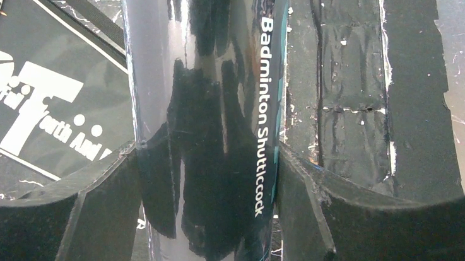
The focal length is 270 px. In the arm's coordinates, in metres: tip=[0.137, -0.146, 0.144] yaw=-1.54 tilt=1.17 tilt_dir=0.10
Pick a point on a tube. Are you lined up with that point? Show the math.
Tube: pixel (205, 5)
Going straight down, the gripper lands at: (208, 144)
Error right in the image ≈ 0.011 m
Error up in the image ≈ 0.032 m
Image right, in the arm's axes = (cos(yaw), sin(yaw)) = (cos(-1.54), sin(-1.54)) = (0.031, -1.000)
Image up, in the arm's axes = (-sin(yaw), cos(yaw)) = (1.000, 0.031)
Move = error right × image right + error up × image up = 0.011 × (0.031, -1.000) + 0.032 × (1.000, 0.031) = (0.032, -0.010) m
Target = tip + move = (0.137, -0.146) + (0.032, -0.010) = (0.169, -0.156) m
Distance to move = √(0.032² + (-0.010)²) = 0.034 m
Lined up (within 0.02 m)? 0.034 ≥ 0.02, so no
